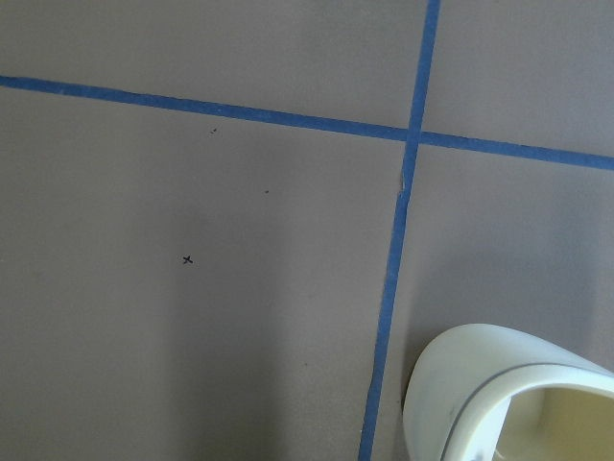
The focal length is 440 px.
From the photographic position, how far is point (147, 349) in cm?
36.8

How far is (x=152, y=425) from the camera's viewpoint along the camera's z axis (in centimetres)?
37.0

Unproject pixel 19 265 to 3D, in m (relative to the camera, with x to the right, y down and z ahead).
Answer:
(-0.240, 0.030, 0.369)

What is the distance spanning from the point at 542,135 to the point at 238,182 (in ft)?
0.811

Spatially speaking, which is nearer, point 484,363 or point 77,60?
point 484,363

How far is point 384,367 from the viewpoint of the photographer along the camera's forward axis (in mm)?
364

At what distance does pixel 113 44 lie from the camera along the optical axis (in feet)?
1.185

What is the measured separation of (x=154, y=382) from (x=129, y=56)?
269mm

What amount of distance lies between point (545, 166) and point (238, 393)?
310 mm

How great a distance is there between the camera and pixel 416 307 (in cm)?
36.2

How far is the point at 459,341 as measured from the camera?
0.318 m

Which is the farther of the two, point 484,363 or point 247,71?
point 247,71

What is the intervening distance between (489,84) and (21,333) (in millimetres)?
436

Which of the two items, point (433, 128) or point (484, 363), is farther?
point (433, 128)

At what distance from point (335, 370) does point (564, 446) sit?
0.184m

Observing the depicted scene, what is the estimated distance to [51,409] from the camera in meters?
0.371

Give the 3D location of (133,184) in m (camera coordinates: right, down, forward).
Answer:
(-0.143, -0.036, 0.364)

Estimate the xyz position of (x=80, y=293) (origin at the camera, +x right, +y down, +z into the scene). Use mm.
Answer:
(-189, 53, 368)

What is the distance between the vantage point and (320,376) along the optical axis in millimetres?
365

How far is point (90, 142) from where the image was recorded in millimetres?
364

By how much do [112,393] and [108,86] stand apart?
9.97 inches
